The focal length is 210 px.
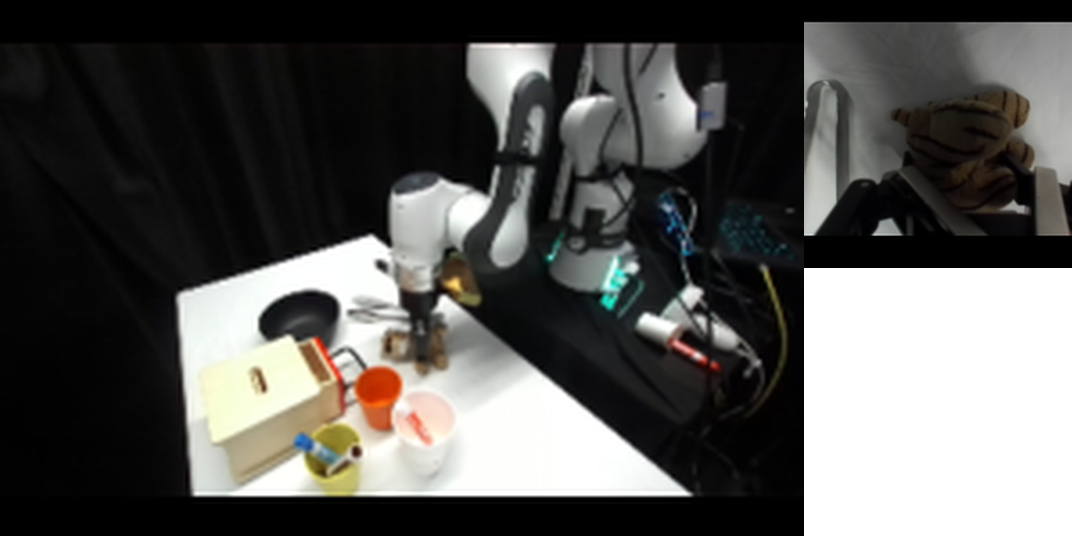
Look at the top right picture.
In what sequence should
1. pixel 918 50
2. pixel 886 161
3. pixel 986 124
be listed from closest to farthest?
1. pixel 986 124
2. pixel 918 50
3. pixel 886 161

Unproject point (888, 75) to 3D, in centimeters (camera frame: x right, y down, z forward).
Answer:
(-3.7, -4.3, 14.6)

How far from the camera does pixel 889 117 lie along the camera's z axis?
156 millimetres

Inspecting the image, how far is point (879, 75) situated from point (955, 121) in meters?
0.069

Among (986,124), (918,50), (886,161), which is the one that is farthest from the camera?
(886,161)

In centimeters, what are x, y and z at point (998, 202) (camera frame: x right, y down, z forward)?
(3.5, 4.0, 12.5)

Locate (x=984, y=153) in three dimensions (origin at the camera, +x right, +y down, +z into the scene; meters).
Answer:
(0.026, 0.011, 0.119)

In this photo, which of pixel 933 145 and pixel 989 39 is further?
pixel 989 39

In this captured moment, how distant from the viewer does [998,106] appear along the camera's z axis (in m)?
0.141

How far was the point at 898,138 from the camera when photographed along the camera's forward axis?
16.2 cm

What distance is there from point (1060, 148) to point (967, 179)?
0.340ft

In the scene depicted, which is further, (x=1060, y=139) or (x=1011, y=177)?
(x=1060, y=139)

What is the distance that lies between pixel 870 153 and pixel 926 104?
0.061 m

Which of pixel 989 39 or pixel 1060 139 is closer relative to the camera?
pixel 989 39

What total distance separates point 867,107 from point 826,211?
0.338 ft

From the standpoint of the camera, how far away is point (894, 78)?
0.147 metres

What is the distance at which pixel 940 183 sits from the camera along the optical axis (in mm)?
121

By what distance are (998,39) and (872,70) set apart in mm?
91

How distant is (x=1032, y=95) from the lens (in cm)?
16.5

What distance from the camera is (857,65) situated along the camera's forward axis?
141 mm

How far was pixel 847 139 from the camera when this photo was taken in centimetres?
15.7

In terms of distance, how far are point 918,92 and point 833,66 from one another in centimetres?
6.4

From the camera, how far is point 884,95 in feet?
0.493
